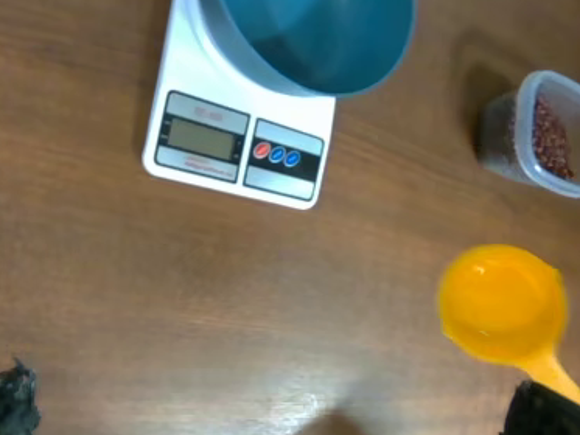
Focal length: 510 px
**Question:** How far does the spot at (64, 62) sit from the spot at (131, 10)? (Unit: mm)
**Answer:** The distance of the spot at (131, 10) from the spot at (64, 62) is about 66mm.

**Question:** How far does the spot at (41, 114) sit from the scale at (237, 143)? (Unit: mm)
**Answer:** The distance of the scale at (237, 143) from the spot at (41, 114) is about 140mm.

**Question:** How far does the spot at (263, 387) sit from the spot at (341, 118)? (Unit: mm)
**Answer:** The distance of the spot at (341, 118) from the spot at (263, 387) is about 252mm.

